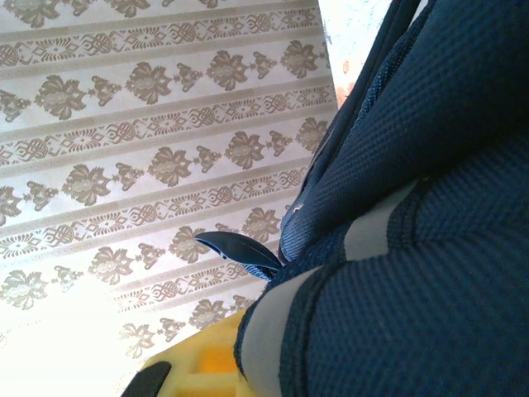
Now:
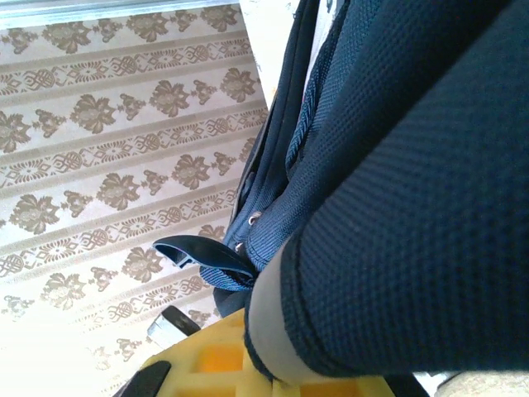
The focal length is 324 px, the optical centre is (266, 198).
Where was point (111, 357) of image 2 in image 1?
[155, 336]
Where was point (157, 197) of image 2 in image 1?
[208, 175]
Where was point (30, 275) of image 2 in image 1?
[79, 247]
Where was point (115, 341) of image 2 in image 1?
[159, 320]
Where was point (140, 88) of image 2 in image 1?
[197, 57]
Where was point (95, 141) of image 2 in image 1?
[149, 112]
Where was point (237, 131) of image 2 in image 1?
[295, 110]
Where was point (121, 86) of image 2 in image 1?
[178, 55]
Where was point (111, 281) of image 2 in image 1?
[158, 259]
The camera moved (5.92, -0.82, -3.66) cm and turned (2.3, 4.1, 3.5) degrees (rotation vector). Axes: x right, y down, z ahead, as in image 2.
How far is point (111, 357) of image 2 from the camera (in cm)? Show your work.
Match in image 1: (155, 336)
Lens distortion: small
Corrected for the turn = (155, 336) rotated by (-2.3, -4.1, -3.5) degrees = (136, 363)
Disparity in x = 136 − 111 = 25 px
Pixels from centre = 136 − 266 = -130 px
Depth = (focal length × move right − pixels from centre × move ahead) ÷ disparity = (324 × 5.92 − (-130) × (-3.66)) ÷ 25 = (1918.08 − 475.8) ÷ 25 = 1442.28 ÷ 25 = 57.7 cm
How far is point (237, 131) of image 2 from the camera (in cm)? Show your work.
Match in image 1: (295, 110)
Lens distortion: small
Corrected for the turn = (295, 110) rotated by (-2.3, -4.1, -3.5) degrees = (267, 123)
Disparity in x = 267 − 237 = 30 px
Pixels from centre = 267 − 266 = 1 px
Depth = (focal length × move right − pixels from centre × move ahead) ÷ disparity = (324 × 5.92 − 1 × (-3.66)) ÷ 30 = (1918.08 − (-3.66)) ÷ 30 = 1921.74 ÷ 30 = 64.1 cm
